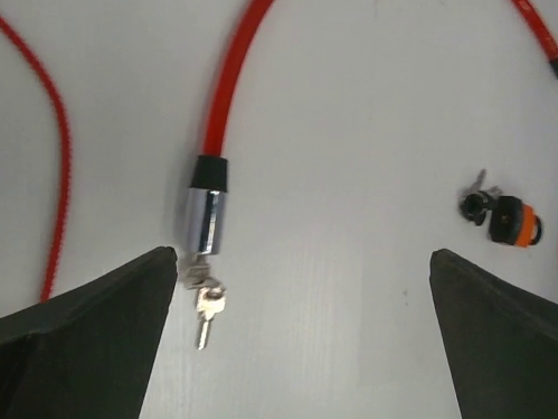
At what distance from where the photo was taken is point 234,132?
29.6 centimetres

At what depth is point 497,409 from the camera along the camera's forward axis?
0.094 metres

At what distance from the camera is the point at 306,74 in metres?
0.317

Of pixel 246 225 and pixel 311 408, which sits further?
pixel 311 408

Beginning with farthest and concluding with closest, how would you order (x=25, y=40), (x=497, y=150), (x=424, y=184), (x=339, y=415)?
(x=497, y=150)
(x=424, y=184)
(x=339, y=415)
(x=25, y=40)

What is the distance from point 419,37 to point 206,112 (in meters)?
0.203

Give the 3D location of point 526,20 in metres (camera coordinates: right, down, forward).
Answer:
(0.253, -0.193, 0.421)

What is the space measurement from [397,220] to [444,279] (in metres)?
0.234

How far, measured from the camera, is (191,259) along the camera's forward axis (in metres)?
0.283

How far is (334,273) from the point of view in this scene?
1.096ft

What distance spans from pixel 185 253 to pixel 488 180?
0.963 ft

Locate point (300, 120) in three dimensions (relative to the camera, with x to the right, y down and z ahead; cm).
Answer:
(1.6, -6.5, 31.6)

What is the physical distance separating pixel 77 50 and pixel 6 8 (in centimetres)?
3.8

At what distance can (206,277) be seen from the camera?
0.934 feet

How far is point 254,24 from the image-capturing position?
28.9 centimetres

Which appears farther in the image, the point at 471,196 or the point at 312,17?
the point at 471,196

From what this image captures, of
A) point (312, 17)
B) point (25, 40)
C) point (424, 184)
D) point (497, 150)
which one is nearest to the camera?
point (25, 40)

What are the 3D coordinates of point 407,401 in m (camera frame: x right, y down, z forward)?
(0.112, 0.167, 0.371)

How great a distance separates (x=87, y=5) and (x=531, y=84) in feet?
1.348

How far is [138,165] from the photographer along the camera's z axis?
270 millimetres

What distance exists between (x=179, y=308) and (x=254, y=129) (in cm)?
12.8

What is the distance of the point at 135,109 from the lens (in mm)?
268

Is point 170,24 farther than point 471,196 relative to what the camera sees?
No
